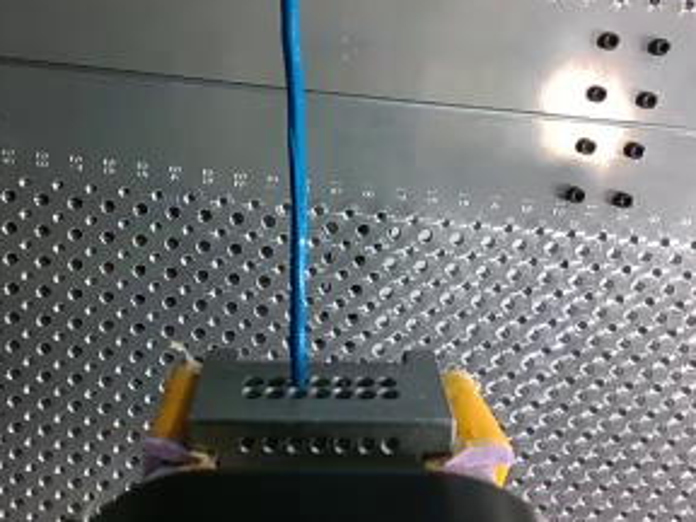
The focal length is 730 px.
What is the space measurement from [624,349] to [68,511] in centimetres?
39.9

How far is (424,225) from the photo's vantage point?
1.509 feet

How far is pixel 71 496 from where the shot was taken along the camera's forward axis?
50.1cm

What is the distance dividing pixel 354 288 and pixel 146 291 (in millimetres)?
134

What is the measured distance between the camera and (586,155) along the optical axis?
0.453 m

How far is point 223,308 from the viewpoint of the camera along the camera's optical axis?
0.468 m

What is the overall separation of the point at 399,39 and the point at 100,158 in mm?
192

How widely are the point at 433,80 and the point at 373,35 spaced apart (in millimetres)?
44

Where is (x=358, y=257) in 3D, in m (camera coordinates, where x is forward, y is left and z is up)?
(0.469, -0.007, 0.002)

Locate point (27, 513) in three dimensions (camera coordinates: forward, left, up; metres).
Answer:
(0.503, 0.227, -0.179)

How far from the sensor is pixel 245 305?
46.8 centimetres

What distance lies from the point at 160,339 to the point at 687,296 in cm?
34.4

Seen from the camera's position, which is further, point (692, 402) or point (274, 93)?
point (692, 402)

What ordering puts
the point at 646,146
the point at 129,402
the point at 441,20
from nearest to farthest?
1. the point at 441,20
2. the point at 646,146
3. the point at 129,402

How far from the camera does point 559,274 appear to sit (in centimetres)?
47.4

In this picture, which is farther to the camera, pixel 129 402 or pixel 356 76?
pixel 129 402

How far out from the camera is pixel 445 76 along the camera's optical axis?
435 mm

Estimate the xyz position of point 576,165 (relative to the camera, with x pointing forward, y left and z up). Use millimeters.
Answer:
(454, -139, 58)

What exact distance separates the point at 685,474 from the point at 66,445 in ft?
1.418

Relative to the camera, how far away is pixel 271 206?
17.73 inches

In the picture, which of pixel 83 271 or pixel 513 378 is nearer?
pixel 83 271

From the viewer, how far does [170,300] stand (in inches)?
18.43

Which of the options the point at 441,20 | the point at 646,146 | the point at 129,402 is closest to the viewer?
the point at 441,20
